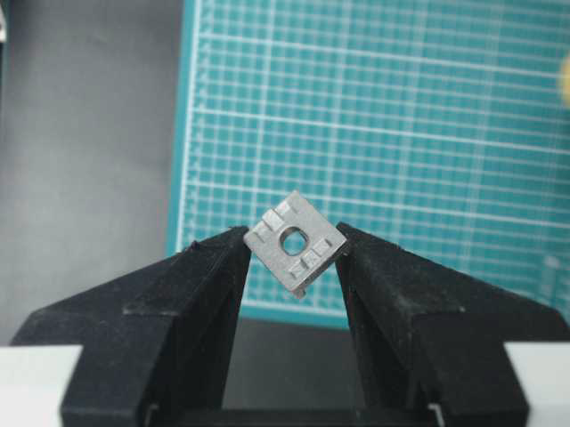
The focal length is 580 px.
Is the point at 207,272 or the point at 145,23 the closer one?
the point at 207,272

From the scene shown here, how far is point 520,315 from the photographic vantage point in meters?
0.08

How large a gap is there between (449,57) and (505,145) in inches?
2.71

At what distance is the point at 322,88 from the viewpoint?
0.38 m

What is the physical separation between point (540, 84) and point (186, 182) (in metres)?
0.24

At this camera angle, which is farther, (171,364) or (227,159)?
(227,159)

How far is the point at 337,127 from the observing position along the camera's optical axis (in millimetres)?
384

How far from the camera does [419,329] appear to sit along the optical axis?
8.3cm

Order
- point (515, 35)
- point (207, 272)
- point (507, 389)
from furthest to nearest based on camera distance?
point (515, 35), point (207, 272), point (507, 389)

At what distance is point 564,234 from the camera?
1.284ft

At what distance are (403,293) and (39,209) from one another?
0.35 m

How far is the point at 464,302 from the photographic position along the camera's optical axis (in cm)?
8.9

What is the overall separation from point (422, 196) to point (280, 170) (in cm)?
9.6

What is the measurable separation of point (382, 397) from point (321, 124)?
0.29m

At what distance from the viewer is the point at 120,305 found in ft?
0.29

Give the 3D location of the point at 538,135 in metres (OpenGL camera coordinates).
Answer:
(0.170, 0.057, -0.382)

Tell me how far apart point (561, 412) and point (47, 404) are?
0.06 meters

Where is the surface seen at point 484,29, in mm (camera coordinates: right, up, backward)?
(131, 125, -374)

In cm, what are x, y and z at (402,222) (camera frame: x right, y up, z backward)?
(8.1, 0.0, -39.0)

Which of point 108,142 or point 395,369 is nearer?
point 395,369

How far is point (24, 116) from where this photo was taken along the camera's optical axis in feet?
1.27

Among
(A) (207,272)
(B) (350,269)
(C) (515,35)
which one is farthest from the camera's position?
(C) (515,35)

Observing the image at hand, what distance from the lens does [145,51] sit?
384 millimetres
